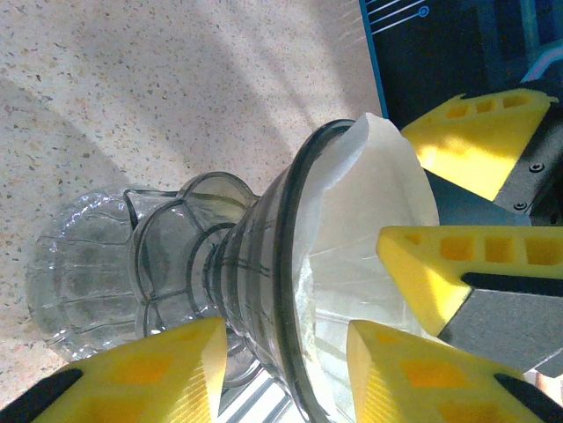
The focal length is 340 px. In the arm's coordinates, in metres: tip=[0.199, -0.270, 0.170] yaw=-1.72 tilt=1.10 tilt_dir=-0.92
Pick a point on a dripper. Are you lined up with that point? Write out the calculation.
Dripper: pixel (255, 264)
Spot straight below the gripper: (235, 331)
Gap right in the image ≈ -0.011 m, ignoring height (the point only appears right of the landing spot because of the viewpoint)
Gap up in the image ≈ 0.020 m
Image right, in the arm's axes = (cos(yaw), sin(yaw)) = (cos(-1.72), sin(-1.72)) = (-0.149, -0.989)
Image up, in the arm's axes = (-sin(yaw), cos(yaw)) = (0.989, -0.149)
Move = gap right × image right + gap up × image up = -0.011 × (-0.149, -0.989) + 0.020 × (0.989, -0.149) = (0.021, 0.008) m
New position = tip + move = (0.199, -0.270) + (0.021, 0.008) = (0.220, -0.262) m
Length of the move = √(0.021² + 0.008²) = 0.022 m
Lined up (within 0.02 m)? 0.022 ≥ 0.02, so no
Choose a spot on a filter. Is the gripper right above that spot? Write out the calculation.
Filter: pixel (378, 220)
Spot straight below the gripper: (235, 331)
Gap right in the image ≈ 0.058 m
Gap up in the image ≈ 0.041 m
Image right, in the arm's axes = (cos(yaw), sin(yaw)) = (cos(-1.72), sin(-1.72)) = (-0.149, -0.989)
Image up, in the arm's axes = (-sin(yaw), cos(yaw)) = (0.989, -0.149)
Move = gap right × image right + gap up × image up = 0.058 × (-0.149, -0.989) + 0.041 × (0.989, -0.149) = (0.032, -0.063) m
New position = tip + move = (0.199, -0.270) + (0.032, -0.063) = (0.231, -0.333) m
Length of the move = √(0.032² + (-0.063)²) = 0.071 m
Lined up (within 0.02 m)? 0.071 ≥ 0.02, so no
